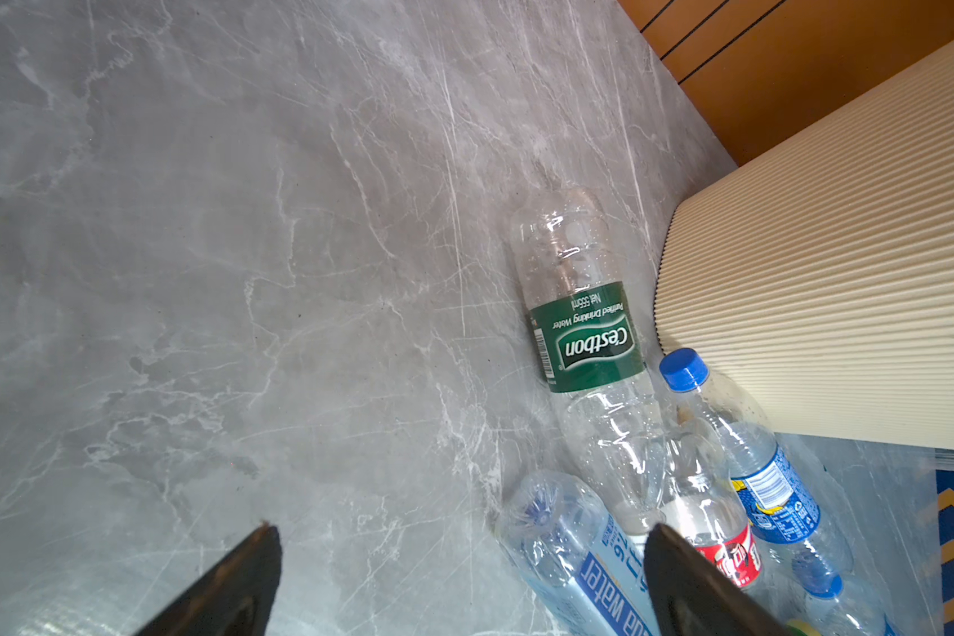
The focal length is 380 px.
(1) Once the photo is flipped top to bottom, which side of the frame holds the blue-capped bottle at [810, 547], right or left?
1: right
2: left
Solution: 1
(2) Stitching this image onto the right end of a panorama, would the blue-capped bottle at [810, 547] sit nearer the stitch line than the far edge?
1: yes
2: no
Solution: 2
